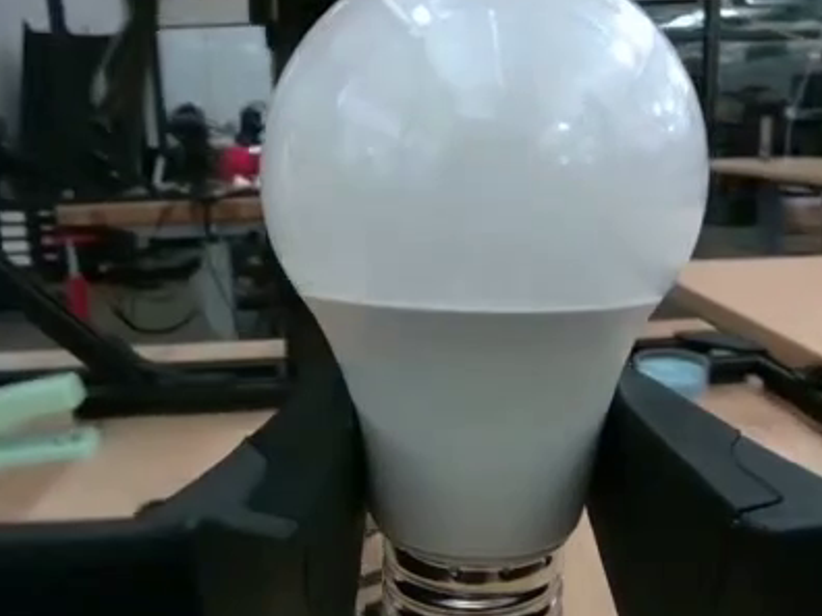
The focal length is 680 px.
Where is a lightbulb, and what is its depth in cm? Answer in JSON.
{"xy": [484, 156], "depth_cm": 6.6}
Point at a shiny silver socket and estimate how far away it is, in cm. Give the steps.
Position in the image: (453, 604)
Edges: (385, 594), (559, 594)
Span in the image = 559 − 385 = 174 px
True span ≈ 2.4 cm
Distance from the camera = focal length × true span / span in the image = 680 × 2.4 / 174 = 9.4 cm
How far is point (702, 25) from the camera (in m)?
3.633
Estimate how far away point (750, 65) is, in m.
3.705
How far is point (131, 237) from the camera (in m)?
2.126
